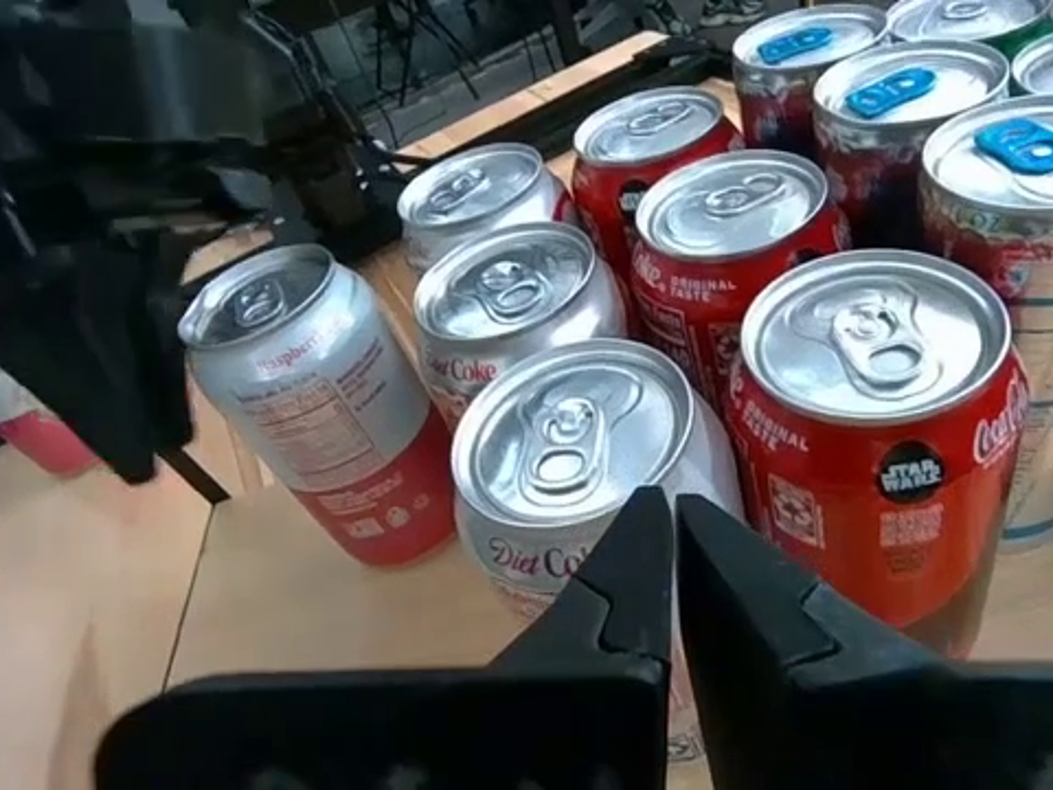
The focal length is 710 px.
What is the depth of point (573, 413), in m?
0.16
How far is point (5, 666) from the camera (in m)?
0.37
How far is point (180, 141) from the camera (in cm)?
21.8
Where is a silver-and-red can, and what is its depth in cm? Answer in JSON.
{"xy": [740, 218], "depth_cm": 19.3}
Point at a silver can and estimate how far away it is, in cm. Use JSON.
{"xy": [485, 189], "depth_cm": 24.6}
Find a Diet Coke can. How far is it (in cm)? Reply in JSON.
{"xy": [589, 426], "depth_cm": 15.2}
